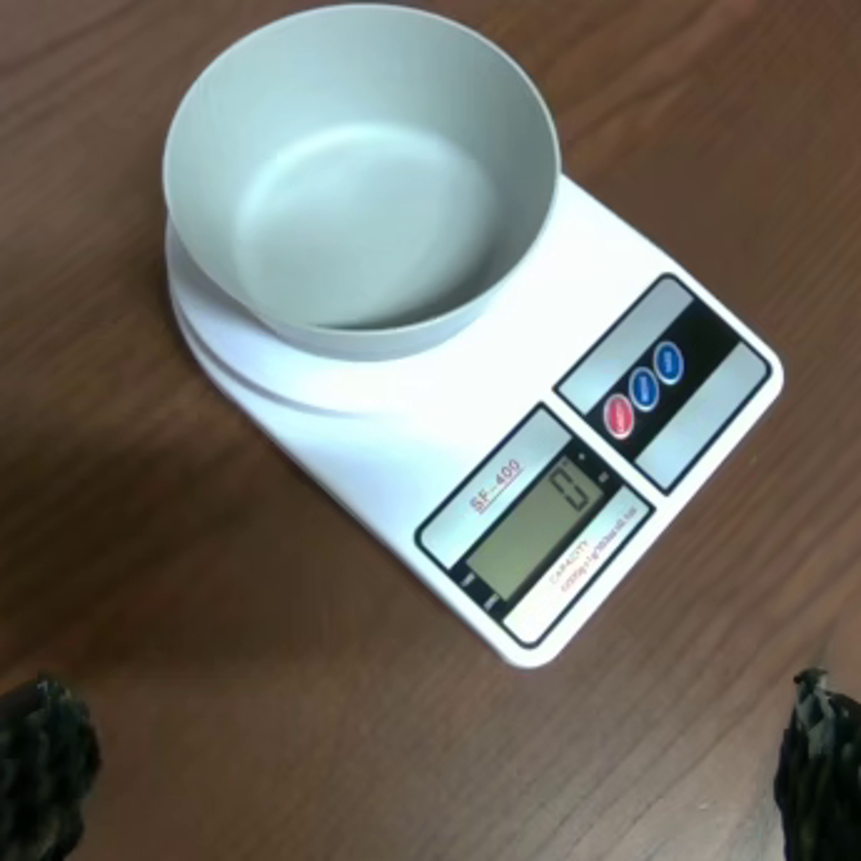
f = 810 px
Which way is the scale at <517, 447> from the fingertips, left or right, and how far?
1.0in right
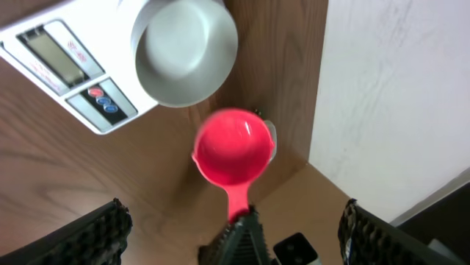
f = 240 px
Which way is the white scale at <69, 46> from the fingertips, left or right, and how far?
6.4in left
